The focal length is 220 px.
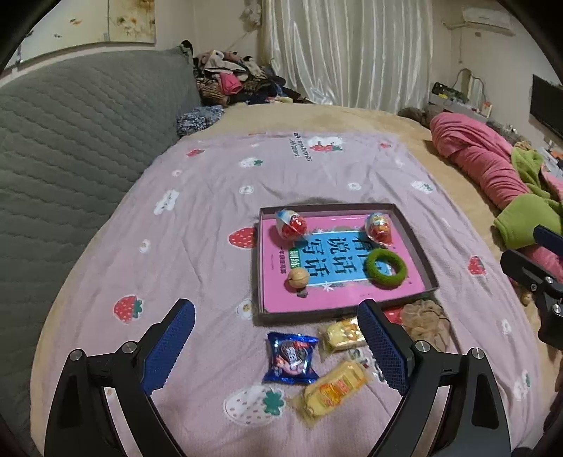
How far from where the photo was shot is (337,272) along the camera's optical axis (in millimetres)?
359

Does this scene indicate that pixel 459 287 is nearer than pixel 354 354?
No

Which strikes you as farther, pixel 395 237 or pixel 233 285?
pixel 395 237

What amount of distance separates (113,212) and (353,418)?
781 mm

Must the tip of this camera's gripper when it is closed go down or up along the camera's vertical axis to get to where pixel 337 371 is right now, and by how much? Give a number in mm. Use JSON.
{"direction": "down", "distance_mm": 124}

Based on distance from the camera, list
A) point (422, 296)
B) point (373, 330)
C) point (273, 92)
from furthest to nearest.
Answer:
point (273, 92) > point (422, 296) > point (373, 330)

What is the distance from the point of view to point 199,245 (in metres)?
0.406

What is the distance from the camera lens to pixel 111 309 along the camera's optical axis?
11.30 inches

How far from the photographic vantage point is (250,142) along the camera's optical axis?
737mm

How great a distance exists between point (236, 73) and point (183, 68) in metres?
0.507

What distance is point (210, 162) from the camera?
63.2 centimetres

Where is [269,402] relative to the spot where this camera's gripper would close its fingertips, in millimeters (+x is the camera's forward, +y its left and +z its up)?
(85, 11, -167)

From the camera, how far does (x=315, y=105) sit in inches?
50.54

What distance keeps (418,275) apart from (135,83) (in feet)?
3.875

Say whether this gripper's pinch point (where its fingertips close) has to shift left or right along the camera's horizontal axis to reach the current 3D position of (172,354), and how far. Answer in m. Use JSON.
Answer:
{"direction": "left", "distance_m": 0.048}

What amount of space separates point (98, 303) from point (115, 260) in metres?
0.107

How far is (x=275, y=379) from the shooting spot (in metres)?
0.233

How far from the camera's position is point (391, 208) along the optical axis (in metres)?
0.447

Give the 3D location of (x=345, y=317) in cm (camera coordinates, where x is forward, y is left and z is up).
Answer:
(30.7, -10.2, -11.8)

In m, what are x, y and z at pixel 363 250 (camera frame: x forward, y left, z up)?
(0.392, -0.162, -0.018)

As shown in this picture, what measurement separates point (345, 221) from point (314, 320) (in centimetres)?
23.0

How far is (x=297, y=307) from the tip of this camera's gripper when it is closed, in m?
0.204

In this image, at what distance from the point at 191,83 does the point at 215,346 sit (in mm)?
1573

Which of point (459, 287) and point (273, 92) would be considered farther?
point (273, 92)

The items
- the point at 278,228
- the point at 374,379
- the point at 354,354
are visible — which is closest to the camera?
the point at 374,379

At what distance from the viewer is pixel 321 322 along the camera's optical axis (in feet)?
0.996

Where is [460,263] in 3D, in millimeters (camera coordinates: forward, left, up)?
(343, -390, -48)
